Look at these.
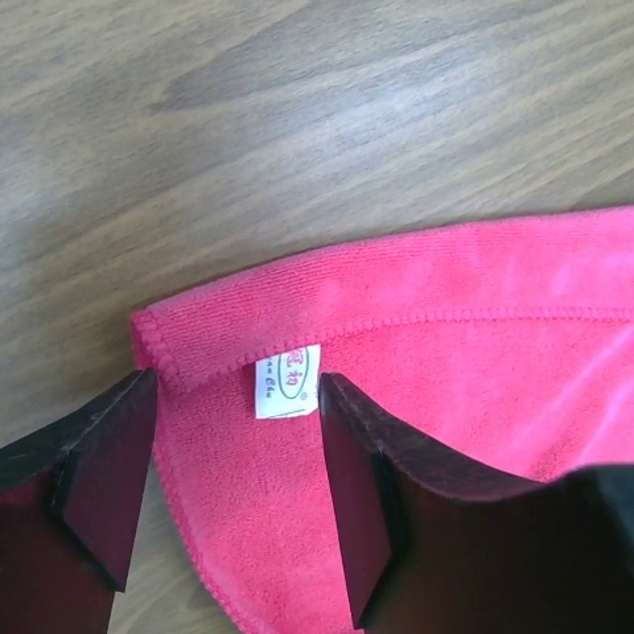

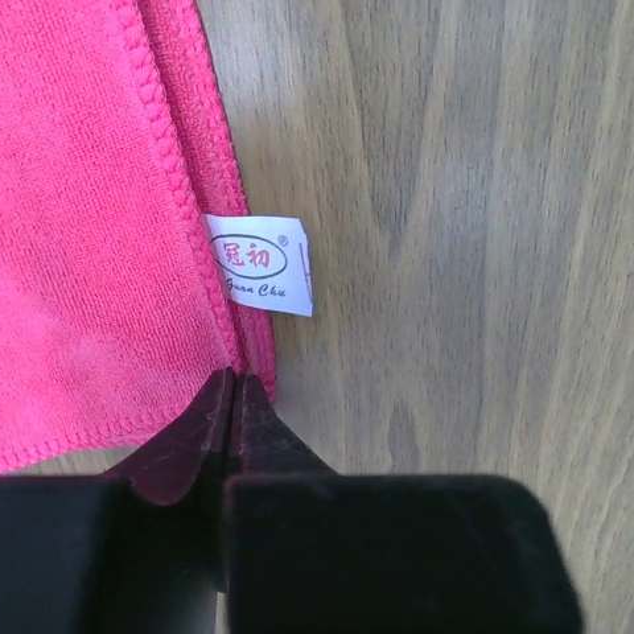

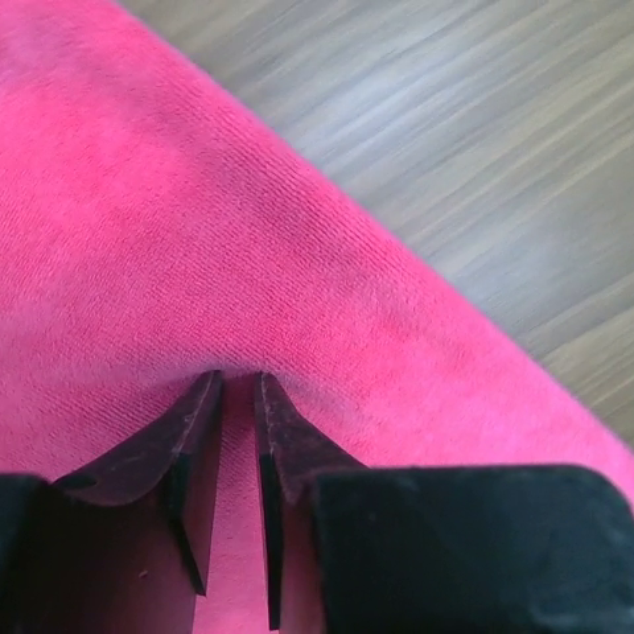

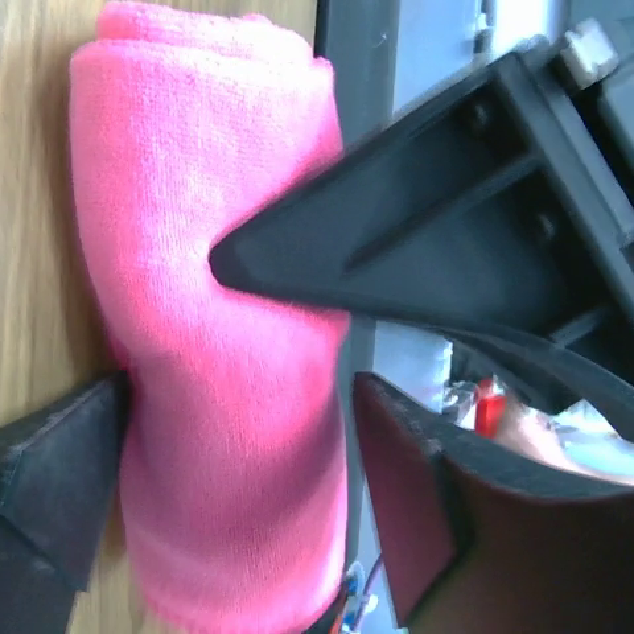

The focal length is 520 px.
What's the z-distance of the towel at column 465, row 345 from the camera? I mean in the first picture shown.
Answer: Looks like 20.1 centimetres.
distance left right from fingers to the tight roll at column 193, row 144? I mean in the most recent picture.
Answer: Probably 0.9 centimetres to the left.
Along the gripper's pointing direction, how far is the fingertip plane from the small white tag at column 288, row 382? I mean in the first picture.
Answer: About 1.7 centimetres.
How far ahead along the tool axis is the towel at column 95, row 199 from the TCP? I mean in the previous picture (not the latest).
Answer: It's 3.3 centimetres.
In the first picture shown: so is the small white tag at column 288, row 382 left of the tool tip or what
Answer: no
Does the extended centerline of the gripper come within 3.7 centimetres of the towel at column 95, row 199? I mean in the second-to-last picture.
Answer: no
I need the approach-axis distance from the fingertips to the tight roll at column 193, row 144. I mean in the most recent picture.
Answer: 2.5 centimetres more.
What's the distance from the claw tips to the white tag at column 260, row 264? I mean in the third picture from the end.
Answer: 3.6 centimetres, roughly.
